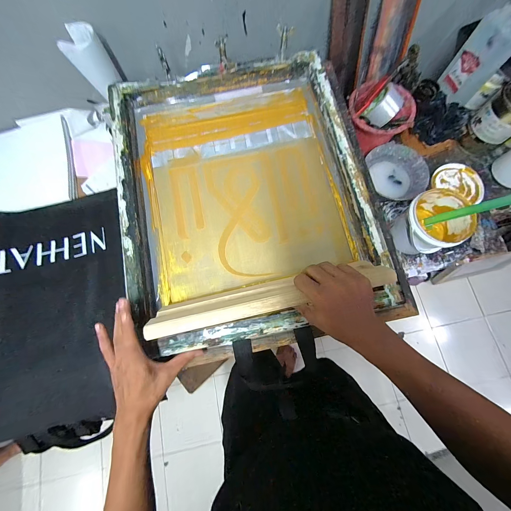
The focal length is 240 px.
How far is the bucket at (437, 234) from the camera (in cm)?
55.1
